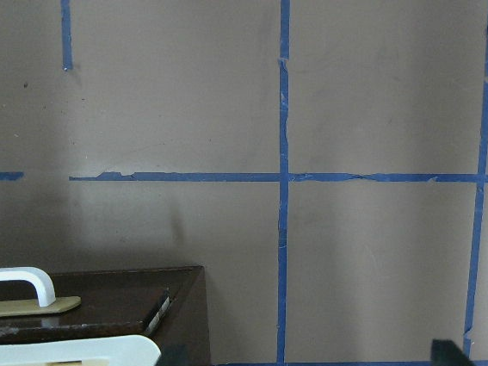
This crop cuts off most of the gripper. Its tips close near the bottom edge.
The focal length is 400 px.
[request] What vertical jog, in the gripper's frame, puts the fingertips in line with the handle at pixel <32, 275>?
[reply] Down 21 mm
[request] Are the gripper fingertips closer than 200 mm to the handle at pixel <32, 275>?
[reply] No
